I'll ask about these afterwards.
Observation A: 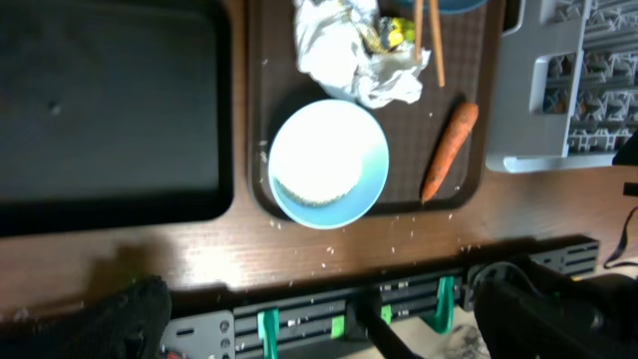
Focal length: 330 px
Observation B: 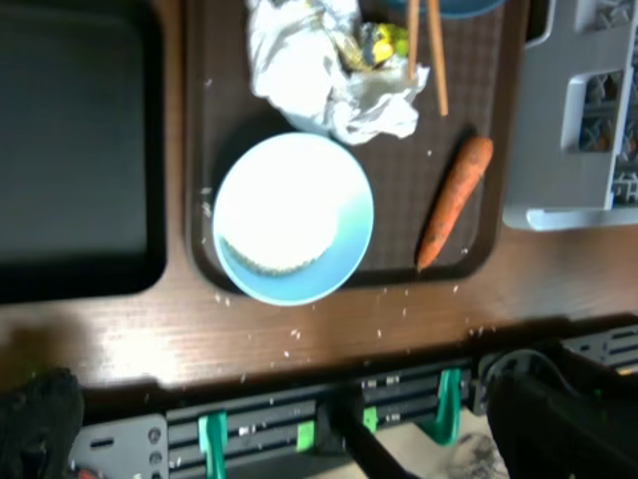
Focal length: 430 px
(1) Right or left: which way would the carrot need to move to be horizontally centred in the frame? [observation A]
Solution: left
